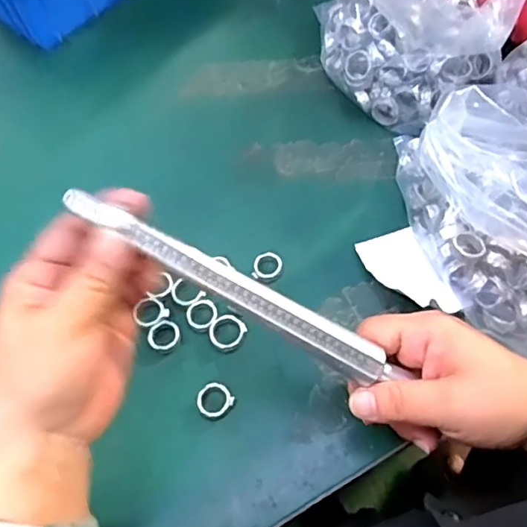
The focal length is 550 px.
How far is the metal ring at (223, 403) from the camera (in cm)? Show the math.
Edge pixels: (200, 414), (228, 388)
Real size ~ 2.4 cm
Size in pixels = sqrt((228 - 200)**2 + (414 - 388)**2) = 38 px
Depth = focal length * real size / size in pixels = 550 * 2.4 / 38 = 34.7 cm
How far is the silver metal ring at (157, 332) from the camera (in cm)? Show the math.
Edge pixels: (146, 336), (180, 336)
Real size ~ 2.3 cm
Size in pixels = 180 - 146 = 34 px
Depth = focal length * real size / size in pixels = 550 * 2.3 / 34 = 37.2 cm
